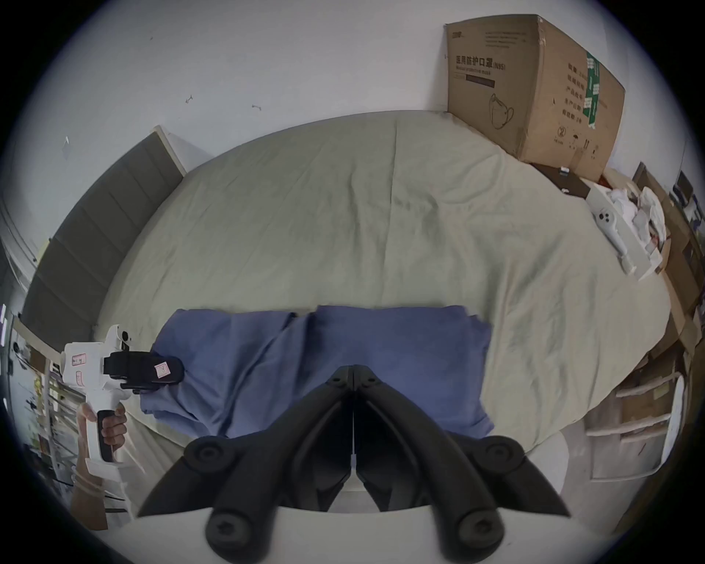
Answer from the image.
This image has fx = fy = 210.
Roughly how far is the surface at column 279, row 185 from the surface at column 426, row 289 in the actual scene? 40.8 centimetres
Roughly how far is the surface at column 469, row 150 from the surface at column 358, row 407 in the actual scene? 64.0 centimetres
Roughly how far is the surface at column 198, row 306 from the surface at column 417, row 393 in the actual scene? 34.3 centimetres
